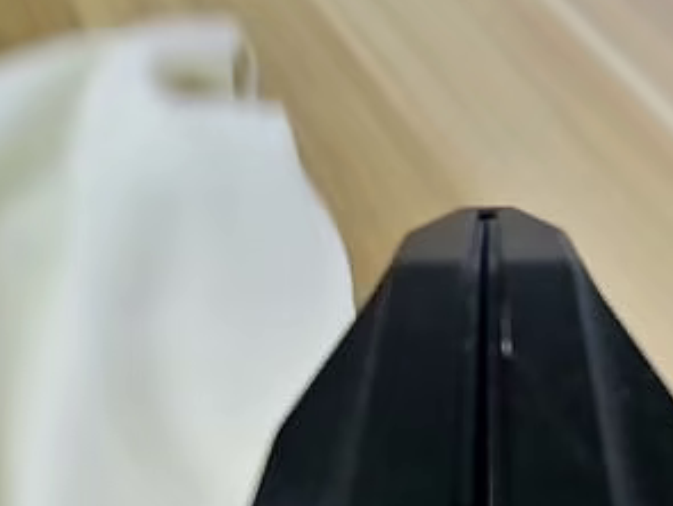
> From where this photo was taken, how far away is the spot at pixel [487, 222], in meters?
The spot at pixel [487, 222] sits about 0.084 m away.
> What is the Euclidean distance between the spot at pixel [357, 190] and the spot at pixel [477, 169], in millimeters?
roughly 47 mm
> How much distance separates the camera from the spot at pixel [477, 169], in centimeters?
About 22.3 cm.
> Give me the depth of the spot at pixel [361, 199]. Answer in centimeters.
19.9 cm.
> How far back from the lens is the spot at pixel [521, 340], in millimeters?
I'd say 66 mm.
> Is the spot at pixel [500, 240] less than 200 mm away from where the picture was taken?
yes
